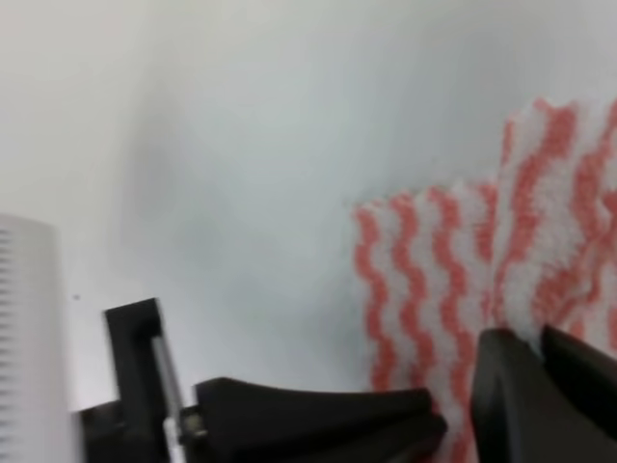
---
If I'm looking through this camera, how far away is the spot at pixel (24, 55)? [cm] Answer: 29.7 centimeters
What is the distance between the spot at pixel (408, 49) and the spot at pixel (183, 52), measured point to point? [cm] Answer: 9.8 centimeters
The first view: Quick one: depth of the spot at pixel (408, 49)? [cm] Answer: 19.6 centimeters
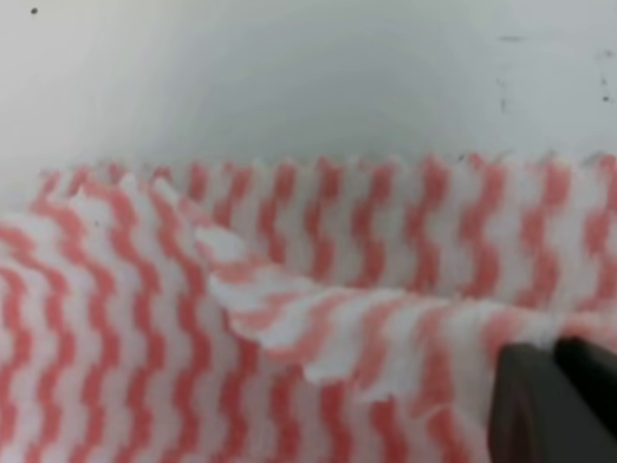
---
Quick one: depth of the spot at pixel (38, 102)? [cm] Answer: 23.6 centimeters
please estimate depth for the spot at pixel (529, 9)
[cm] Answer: 19.4 centimeters
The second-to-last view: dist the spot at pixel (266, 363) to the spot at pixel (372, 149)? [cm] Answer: 8.7 centimeters
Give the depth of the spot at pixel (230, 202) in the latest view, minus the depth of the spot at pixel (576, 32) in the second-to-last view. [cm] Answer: 3.2 centimeters
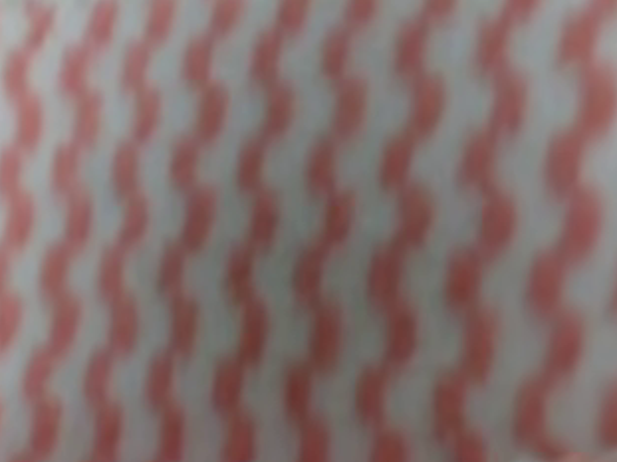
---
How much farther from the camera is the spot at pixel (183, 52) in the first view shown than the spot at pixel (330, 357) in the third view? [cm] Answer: 4.1 centimeters
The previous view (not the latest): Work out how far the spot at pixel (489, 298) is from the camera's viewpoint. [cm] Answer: 17.8 centimeters
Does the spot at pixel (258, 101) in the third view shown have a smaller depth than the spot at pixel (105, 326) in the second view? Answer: No
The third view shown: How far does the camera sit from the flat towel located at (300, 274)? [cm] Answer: 20.9 centimeters
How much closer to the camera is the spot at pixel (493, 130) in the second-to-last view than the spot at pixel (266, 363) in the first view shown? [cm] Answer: 3.0 centimeters
